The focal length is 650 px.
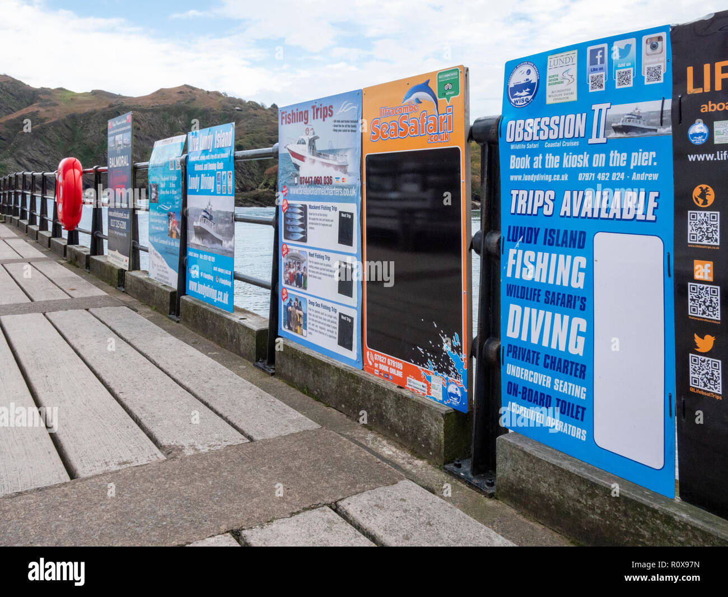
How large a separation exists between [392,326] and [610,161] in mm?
1332

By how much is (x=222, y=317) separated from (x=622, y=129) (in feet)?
11.1

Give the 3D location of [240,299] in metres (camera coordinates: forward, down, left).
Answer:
(6.18, 0.01, 1.18)

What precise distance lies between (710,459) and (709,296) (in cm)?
45

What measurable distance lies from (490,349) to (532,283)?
1.13ft

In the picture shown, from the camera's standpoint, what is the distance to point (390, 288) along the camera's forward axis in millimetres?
3018

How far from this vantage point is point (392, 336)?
3016 mm

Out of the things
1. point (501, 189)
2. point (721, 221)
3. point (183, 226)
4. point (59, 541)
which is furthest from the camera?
point (183, 226)

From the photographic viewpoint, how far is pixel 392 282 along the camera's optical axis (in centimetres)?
299

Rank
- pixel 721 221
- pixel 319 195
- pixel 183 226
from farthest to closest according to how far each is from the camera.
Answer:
pixel 183 226
pixel 319 195
pixel 721 221

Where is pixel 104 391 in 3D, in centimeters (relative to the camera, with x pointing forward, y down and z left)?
(348, 50, 140)

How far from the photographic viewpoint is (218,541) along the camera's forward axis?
2.00 m

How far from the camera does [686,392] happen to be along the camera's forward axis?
1.81 m

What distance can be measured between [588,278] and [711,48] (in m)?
0.74

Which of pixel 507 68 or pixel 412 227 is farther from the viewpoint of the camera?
pixel 412 227

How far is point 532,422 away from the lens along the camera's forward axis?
2.36m

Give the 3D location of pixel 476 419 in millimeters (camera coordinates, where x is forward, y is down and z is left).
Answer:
(2578, 482, -448)

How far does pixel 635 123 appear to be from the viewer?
74.0 inches

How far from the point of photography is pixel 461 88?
2.49m

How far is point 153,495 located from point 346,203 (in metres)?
1.68

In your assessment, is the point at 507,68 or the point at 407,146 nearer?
the point at 507,68

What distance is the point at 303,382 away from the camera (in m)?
3.72

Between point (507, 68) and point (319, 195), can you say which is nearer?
point (507, 68)
